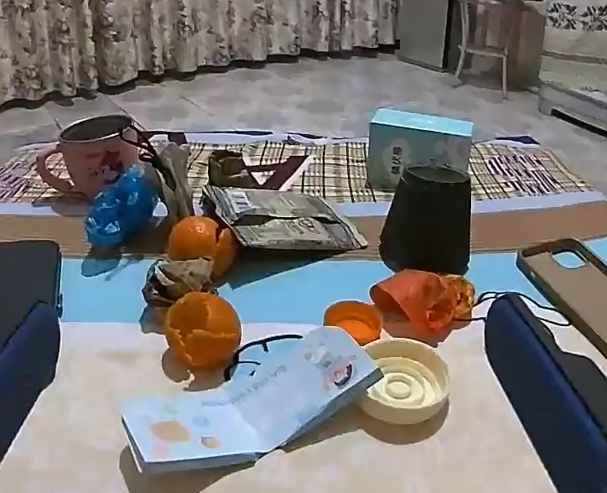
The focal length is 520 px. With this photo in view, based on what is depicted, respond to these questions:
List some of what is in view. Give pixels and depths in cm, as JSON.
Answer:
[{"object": "orange wrapper", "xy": [424, 298], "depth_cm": 35.6}]

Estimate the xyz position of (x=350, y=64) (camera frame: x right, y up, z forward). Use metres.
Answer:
(0.281, 1.055, 2.891)

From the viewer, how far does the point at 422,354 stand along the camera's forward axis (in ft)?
1.044

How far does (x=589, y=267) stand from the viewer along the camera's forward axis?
416 millimetres

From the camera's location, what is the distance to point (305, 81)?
2571 mm

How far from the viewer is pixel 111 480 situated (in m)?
0.242

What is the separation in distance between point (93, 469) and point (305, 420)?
0.118 meters

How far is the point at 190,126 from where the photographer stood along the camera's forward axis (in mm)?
2003

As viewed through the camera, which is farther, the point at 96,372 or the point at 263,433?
the point at 96,372

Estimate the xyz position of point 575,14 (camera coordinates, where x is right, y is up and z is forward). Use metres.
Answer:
(1.254, 0.981, 1.935)

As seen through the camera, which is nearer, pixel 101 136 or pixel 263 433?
pixel 263 433

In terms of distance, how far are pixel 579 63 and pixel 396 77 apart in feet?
3.407

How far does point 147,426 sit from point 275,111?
203.0cm

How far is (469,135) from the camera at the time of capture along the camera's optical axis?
49.5 cm

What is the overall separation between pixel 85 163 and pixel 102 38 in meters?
2.072

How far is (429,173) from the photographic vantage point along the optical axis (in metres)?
0.406

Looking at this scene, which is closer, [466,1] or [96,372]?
[96,372]

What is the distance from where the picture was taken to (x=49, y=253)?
385 millimetres
